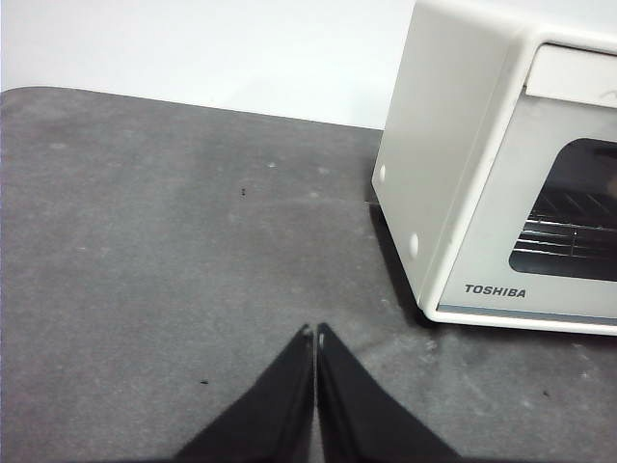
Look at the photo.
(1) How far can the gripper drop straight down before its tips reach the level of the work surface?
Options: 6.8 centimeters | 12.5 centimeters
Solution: 12.5 centimeters
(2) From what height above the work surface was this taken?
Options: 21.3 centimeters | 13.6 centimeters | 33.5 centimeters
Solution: 21.3 centimeters
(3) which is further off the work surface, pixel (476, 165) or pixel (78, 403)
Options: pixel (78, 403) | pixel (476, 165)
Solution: pixel (476, 165)
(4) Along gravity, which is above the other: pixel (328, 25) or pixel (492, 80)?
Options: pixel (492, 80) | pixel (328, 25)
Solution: pixel (492, 80)
